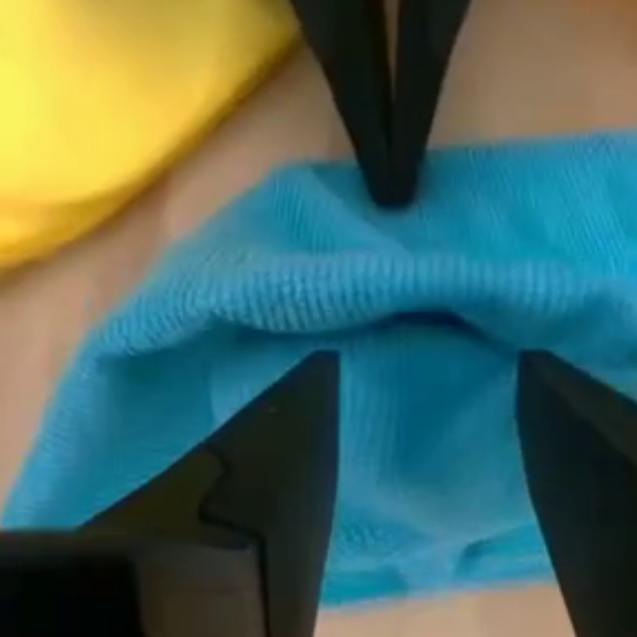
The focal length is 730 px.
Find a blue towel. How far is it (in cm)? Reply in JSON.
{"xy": [611, 250], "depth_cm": 17.8}
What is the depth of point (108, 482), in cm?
15.5
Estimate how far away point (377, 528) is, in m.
0.15
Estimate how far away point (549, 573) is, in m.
0.17
